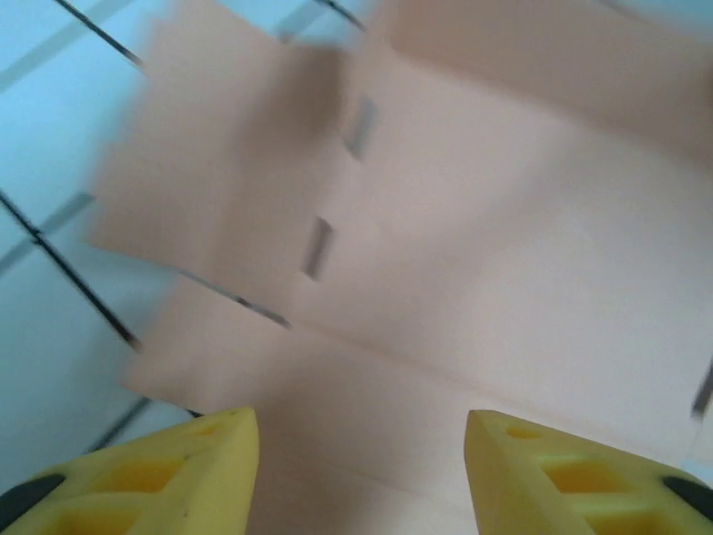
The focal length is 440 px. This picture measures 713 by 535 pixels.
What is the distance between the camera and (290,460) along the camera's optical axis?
0.532 feet

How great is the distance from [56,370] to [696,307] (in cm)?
26.7

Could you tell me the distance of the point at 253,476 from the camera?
0.09 m

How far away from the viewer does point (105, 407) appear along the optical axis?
17.8cm

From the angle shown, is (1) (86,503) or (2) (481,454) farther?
(2) (481,454)

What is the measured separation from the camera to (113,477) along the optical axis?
67 millimetres

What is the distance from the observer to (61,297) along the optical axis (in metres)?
0.20

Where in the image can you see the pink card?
(479,258)

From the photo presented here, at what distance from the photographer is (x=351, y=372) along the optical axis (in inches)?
6.80

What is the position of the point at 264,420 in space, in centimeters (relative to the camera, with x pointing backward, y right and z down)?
(-16.8, -3.4, 5.7)

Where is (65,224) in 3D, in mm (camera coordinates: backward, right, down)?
(-211, -139, -22)

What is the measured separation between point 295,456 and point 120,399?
0.08m

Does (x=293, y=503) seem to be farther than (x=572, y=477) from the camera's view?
Yes

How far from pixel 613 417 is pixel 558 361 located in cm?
2.7

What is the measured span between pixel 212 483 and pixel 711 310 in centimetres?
19.8

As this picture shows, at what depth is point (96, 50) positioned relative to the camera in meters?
0.25

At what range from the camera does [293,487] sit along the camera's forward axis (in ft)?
0.52

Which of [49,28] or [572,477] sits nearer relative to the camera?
[572,477]
